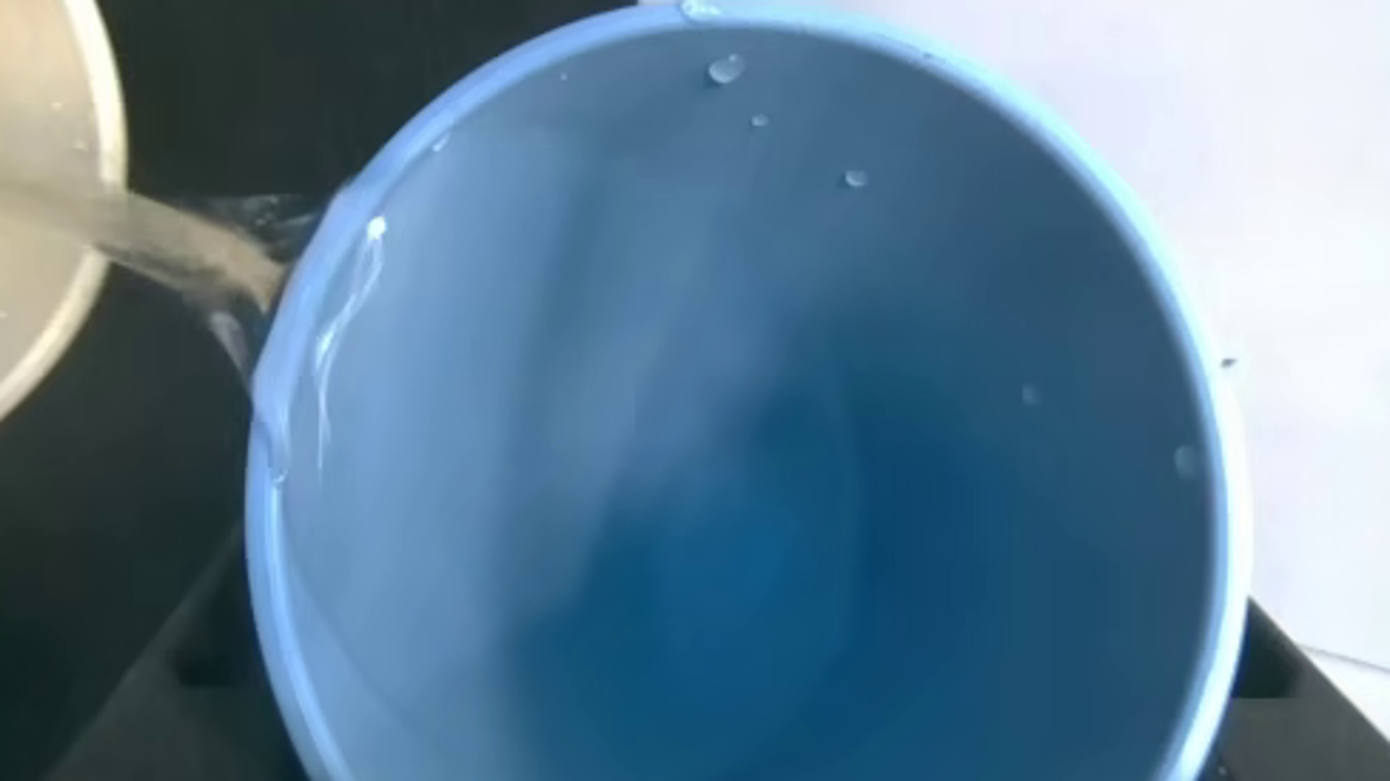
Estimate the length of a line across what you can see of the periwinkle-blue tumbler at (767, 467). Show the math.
True size ≈ 7.9 cm
Edges: (249, 463), (1229, 471)
Apparent size = √((1229 - 249)² + (471 - 463)²) = 980 px
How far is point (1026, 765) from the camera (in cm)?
8.7
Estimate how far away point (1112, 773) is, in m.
0.078
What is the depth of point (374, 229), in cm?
7.5
